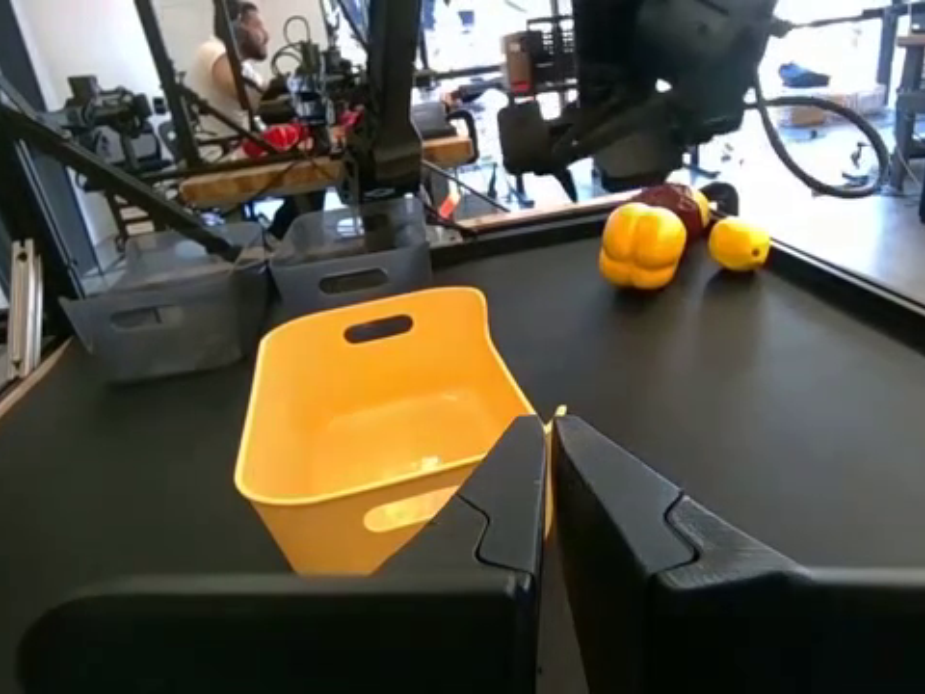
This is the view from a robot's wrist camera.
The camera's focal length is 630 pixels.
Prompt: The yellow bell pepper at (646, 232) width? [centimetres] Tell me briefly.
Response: To grasp the yellow bell pepper at (646, 232), the gripper must open about 7 centimetres.

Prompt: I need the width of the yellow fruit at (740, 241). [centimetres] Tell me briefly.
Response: The real width of the yellow fruit at (740, 241) is roughly 5 centimetres.

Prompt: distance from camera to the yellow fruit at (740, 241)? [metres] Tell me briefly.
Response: The depth of the yellow fruit at (740, 241) is 0.57 metres.

